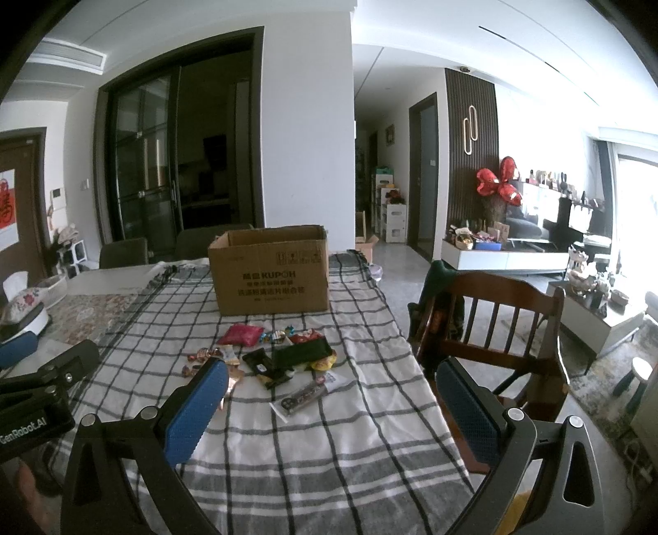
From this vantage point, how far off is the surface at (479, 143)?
205.9cm.
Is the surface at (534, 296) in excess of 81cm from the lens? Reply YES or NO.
NO.
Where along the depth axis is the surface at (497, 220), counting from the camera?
227.2cm.
